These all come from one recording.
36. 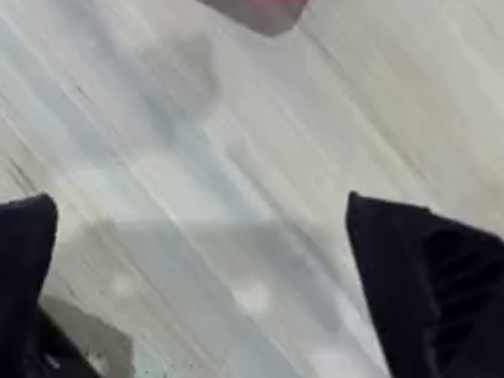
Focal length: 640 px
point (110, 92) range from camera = 39.9 centimetres
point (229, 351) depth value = 42.1 centimetres
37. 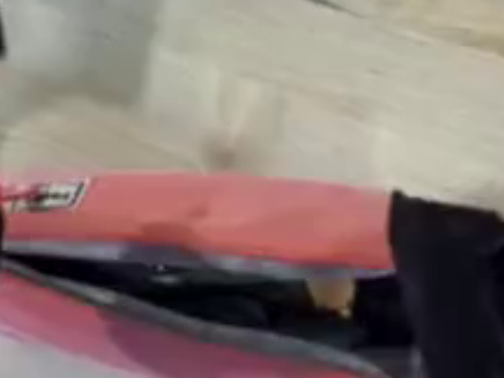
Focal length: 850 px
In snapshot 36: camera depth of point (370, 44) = 43.2 centimetres
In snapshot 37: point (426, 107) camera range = 37.6 centimetres
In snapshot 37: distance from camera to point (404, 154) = 37.7 centimetres
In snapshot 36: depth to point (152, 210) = 40.7 centimetres
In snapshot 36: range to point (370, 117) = 43.4 centimetres
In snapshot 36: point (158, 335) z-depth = 41.1 centimetres
